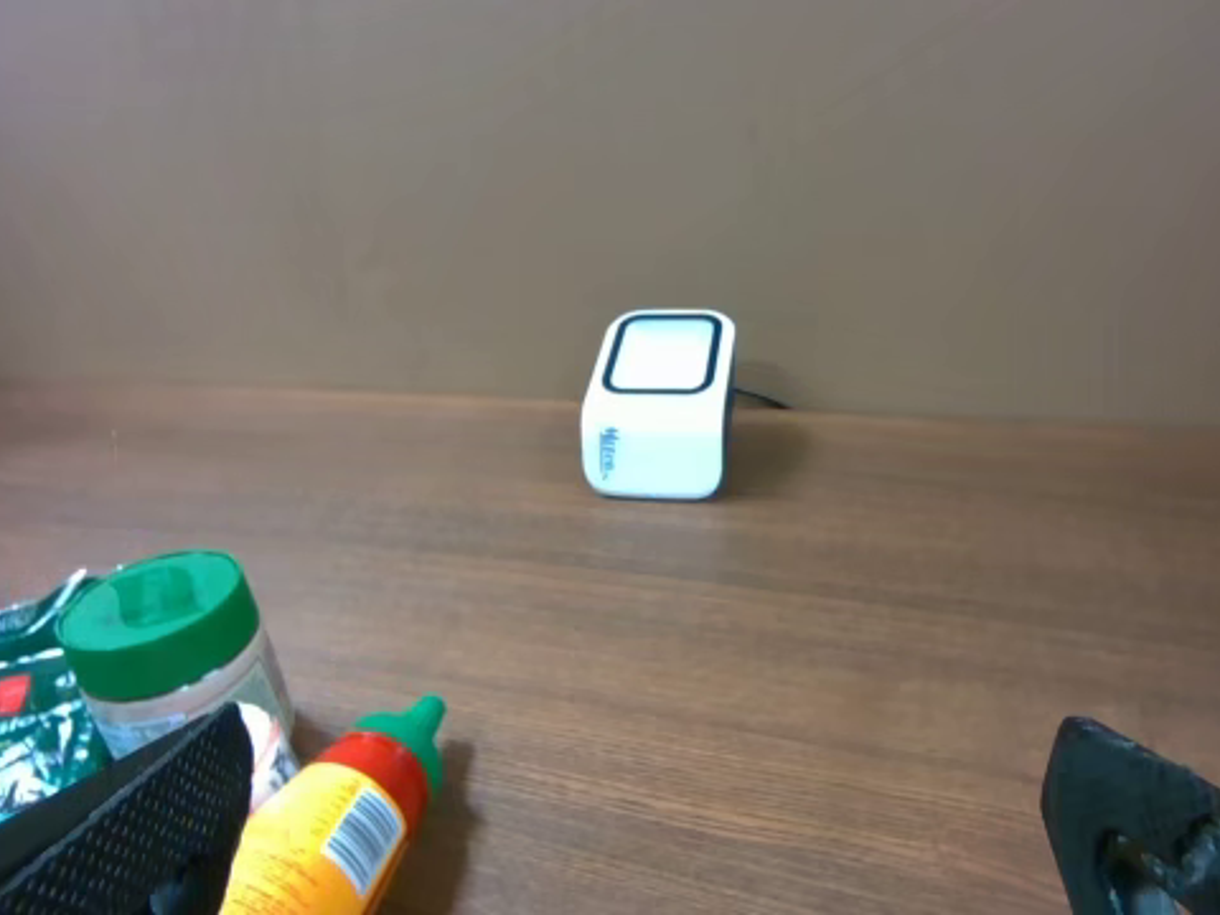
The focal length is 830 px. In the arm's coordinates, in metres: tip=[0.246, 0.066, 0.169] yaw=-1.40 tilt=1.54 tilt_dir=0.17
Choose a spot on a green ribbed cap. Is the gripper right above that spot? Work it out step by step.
Green ribbed cap: pixel (161, 623)
Spot straight below the gripper: below the picture
Offset right in the picture ~ -0.186 m
Offset up in the picture ~ 0.170 m
Picture right, in the arm's axes = (cos(yaw), sin(yaw)) = (cos(-1.40), sin(-1.40)) = (0.170, -0.985)
Picture up, in the arm's axes = (-sin(yaw), cos(yaw)) = (0.985, 0.170)
Move = offset right * picture right + offset up * picture up = -0.186 * (0.170, -0.985) + 0.170 * (0.985, 0.170) = (0.136, 0.212) m
New position = tip + move = (0.246, 0.066) + (0.136, 0.212) = (0.382, 0.278) m
Distance to move = sqrt(0.136**2 + 0.212**2) = 0.252 m
Lined up (within 0.02 m)? 0.252 >= 0.02, so no
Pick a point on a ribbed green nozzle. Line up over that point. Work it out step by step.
Ribbed green nozzle: pixel (410, 728)
Spot straight below the gripper: below the picture
Offset right in the picture ~ -0.102 m
Offset up in the picture ~ 0.166 m
Picture right, in the arm's axes = (cos(yaw), sin(yaw)) = (cos(-1.40), sin(-1.40)) = (0.170, -0.985)
Picture up, in the arm's axes = (-sin(yaw), cos(yaw)) = (0.985, 0.170)
Move = offset right * picture right + offset up * picture up = -0.102 * (0.170, -0.985) + 0.166 * (0.985, 0.170) = (0.146, 0.129) m
New position = tip + move = (0.246, 0.066) + (0.146, 0.129) = (0.392, 0.195) m
Distance to move = sqrt(0.146**2 + 0.129**2) = 0.195 m
Lined up to begin with (within 0.02 m)? 0.195 >= 0.02, so no
